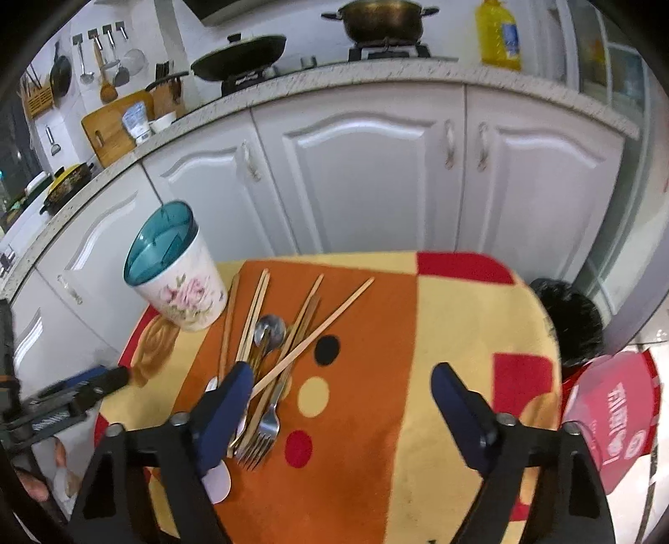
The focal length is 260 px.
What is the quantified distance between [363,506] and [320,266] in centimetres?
28.8

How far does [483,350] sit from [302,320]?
202mm

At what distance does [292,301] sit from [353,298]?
78 millimetres

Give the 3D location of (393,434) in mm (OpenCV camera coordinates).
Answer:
(49, 119, 196)

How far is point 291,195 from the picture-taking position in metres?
0.601

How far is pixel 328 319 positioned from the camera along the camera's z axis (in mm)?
282

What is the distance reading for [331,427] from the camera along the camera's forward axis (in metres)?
0.211

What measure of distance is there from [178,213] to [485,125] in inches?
21.79

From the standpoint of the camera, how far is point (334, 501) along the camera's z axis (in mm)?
165

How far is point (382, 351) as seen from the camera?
25.2cm

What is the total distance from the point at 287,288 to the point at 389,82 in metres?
0.413

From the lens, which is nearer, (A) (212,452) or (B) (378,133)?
(A) (212,452)

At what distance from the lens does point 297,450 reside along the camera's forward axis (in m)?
0.201

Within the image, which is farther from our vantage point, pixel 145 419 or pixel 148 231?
pixel 148 231

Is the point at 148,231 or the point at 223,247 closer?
the point at 148,231

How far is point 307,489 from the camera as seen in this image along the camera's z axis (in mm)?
175

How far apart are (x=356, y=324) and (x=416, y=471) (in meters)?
0.165

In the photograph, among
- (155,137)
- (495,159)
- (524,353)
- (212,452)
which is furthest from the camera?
(155,137)

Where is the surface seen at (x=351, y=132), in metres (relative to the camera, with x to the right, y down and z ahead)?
(0.028, -0.334, 0.448)

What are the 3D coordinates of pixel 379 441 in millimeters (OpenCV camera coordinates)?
(36, 124, 195)

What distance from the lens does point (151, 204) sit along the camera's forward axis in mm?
645

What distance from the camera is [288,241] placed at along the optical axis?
2.396ft

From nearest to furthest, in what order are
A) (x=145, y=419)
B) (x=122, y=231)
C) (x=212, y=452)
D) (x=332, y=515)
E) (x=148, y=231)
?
(x=212, y=452) → (x=332, y=515) → (x=145, y=419) → (x=148, y=231) → (x=122, y=231)
